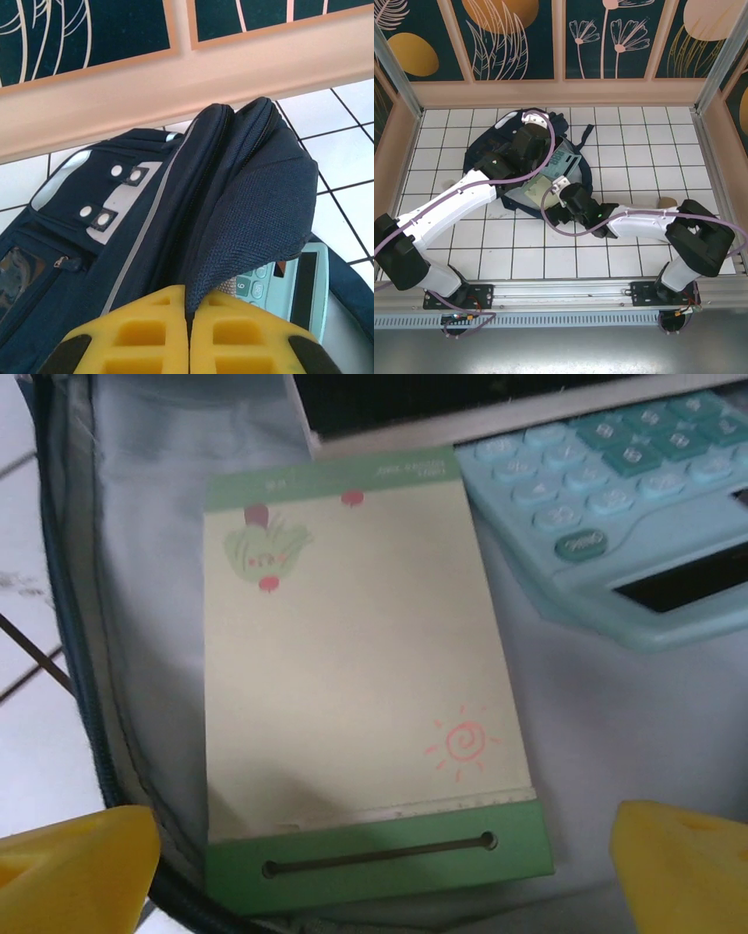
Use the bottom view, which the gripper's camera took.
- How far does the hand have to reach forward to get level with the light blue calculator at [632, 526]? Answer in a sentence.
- In the pointing direction, the distance still to close between the jaws and the light blue calculator at [632, 526] is 9.2 cm.
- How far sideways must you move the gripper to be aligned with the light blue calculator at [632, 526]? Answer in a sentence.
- The left-right offset of the light blue calculator at [632, 526] with respect to the end effector is 8.6 cm right.
